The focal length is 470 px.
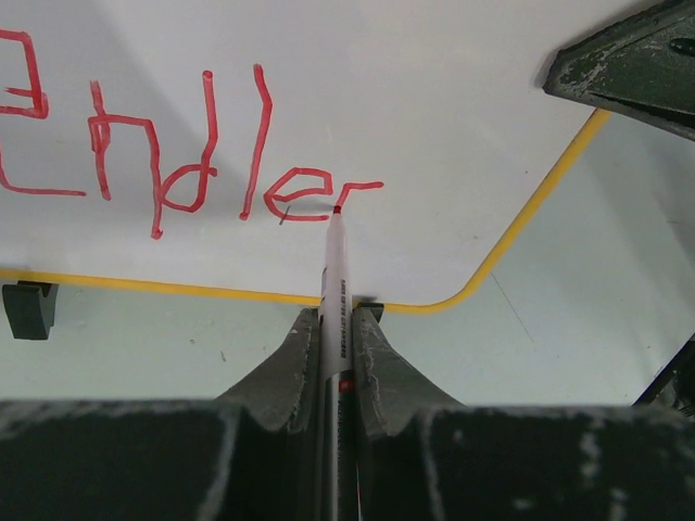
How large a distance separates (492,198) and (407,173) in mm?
40

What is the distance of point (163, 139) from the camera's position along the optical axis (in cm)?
15.5

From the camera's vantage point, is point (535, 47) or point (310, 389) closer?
point (310, 389)

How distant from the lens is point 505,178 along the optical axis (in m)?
0.185

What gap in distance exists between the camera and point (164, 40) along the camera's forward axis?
0.132 meters

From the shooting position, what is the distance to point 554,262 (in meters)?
0.311

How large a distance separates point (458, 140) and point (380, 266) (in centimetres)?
7.1

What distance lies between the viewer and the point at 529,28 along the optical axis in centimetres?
14.2

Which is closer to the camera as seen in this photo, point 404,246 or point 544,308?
point 404,246

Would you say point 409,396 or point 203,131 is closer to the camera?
point 409,396

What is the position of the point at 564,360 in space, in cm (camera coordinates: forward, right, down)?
(31.5, 14.6, 6.8)

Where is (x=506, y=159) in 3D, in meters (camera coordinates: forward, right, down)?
(0.178, 0.061, -0.039)

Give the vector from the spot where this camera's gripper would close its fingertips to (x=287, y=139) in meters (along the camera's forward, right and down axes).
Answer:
(0.011, -0.018, -0.061)

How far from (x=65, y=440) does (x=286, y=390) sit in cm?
5.2

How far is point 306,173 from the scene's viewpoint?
17.3 centimetres

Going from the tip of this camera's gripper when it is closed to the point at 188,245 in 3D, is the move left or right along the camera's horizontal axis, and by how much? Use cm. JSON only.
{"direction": "left", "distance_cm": 6.3}

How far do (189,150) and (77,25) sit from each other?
47mm

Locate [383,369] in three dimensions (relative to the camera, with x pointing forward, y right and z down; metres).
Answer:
(0.094, 0.007, 0.022)

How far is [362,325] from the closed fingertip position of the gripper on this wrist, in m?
0.027

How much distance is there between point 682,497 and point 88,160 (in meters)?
0.174

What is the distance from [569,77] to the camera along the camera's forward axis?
5.89 inches

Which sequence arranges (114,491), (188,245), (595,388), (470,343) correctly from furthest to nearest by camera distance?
(595,388), (470,343), (188,245), (114,491)

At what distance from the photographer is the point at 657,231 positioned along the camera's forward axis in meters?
0.340

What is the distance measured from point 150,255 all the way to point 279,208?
0.196 feet

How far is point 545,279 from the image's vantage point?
1.014 ft

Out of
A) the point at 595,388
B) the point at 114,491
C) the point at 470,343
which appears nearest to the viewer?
the point at 114,491

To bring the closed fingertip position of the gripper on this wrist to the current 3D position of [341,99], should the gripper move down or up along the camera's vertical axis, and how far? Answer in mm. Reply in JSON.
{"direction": "up", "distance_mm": 72}
